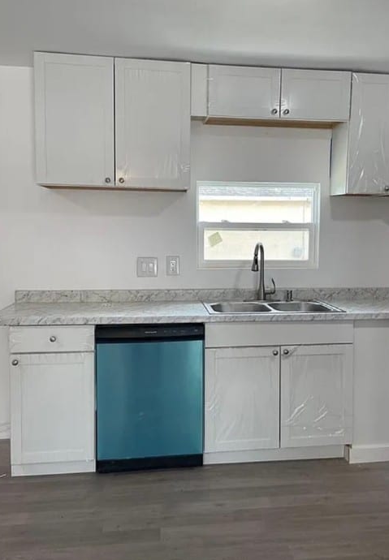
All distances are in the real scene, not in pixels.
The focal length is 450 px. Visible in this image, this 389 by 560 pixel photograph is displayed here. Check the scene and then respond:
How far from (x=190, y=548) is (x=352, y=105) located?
2606 millimetres

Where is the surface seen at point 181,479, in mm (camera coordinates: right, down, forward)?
(-72, 1111, 2526)

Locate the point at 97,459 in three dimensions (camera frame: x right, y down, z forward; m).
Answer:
(-0.54, 1.01, 2.56)

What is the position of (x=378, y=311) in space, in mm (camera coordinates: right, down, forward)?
(1096, 186, 2674)

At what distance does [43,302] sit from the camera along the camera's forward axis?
9.70ft

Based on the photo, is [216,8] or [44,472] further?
[44,472]

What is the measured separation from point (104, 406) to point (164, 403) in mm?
334

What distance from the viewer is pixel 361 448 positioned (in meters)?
2.72

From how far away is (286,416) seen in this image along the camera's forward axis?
265 cm

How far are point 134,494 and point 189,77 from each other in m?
2.37

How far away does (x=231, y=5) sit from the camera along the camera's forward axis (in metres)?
1.98

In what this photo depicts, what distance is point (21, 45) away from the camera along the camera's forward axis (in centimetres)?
248

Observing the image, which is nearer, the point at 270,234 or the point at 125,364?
the point at 125,364

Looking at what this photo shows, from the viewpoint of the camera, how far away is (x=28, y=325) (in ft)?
8.02

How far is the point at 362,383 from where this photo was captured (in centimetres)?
270

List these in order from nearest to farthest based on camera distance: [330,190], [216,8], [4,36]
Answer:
[216,8] → [4,36] → [330,190]

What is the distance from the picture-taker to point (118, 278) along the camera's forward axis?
302 centimetres

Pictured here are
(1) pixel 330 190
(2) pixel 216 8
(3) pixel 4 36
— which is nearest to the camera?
(2) pixel 216 8

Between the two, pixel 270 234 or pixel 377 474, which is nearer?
pixel 377 474

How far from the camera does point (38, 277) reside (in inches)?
116

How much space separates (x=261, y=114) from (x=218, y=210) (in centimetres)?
70

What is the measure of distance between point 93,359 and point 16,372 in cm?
42

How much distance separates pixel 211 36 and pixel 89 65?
753mm
